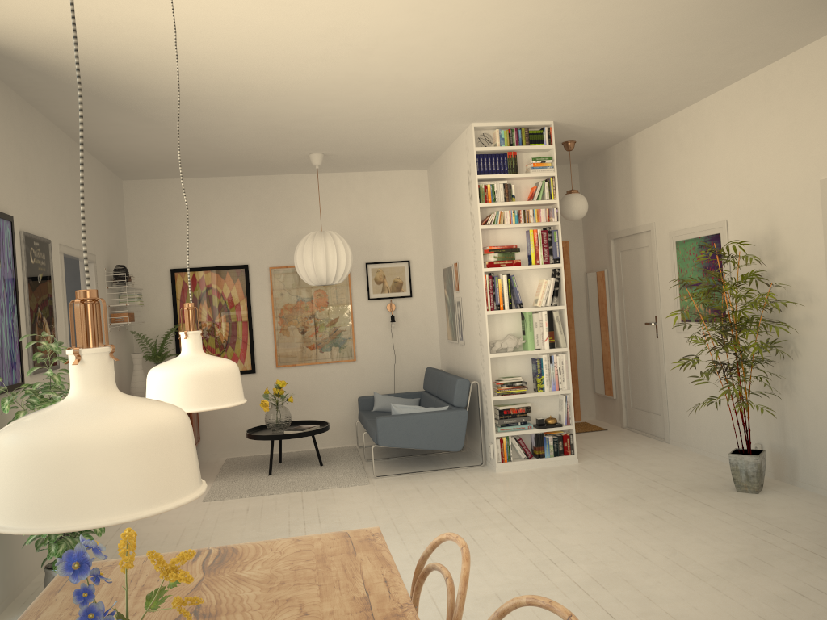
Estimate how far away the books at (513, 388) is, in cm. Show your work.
Edge pixels: (495, 389), (527, 388)
True span ≈ 27.0 cm
Apparent span = √((527 − 495)² + (389 − 388)²) = 32 px
Focal length ≈ 720 px
Distance from the camera = focal length × true span / apparent span = 720 × 27.0 / 32 = 607.5 cm
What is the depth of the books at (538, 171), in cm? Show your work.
Edge pixels: (525, 172), (554, 170)
True span ≈ 25.1 cm
Apparent span = √((554 − 525)² + (172 − 170)²) = 29 px
Distance from the camera = focal length × true span / apparent span = 720 × 25.1 / 29 = 623.2 cm
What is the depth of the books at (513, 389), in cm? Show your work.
Edge pixels: (495, 390), (527, 388)
True span ≈ 27.1 cm
Apparent span = √((527 − 495)² + (390 − 388)²) = 32 px
Distance from the camera = focal length × true span / apparent span = 720 × 27.1 / 32 = 609.8 cm
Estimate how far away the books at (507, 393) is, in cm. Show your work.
Edge pixels: (493, 394), (526, 391)
True span ≈ 27.7 cm
Apparent span = √((526 − 493)² + (394 − 391)²) = 33 px
Distance from the camera = focal length × true span / apparent span = 720 × 27.7 / 33 = 604.4 cm
